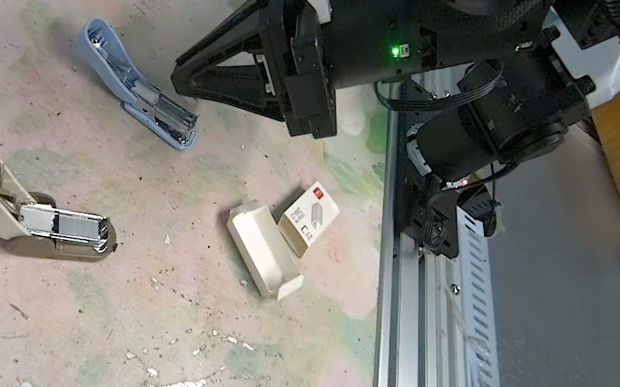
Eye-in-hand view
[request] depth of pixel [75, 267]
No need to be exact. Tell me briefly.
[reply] Roughly 0.27m from the viewpoint.
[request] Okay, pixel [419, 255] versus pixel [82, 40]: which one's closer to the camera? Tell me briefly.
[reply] Pixel [82, 40], by the look of it.
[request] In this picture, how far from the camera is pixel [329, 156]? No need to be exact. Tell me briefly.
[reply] Maybe 0.47m.
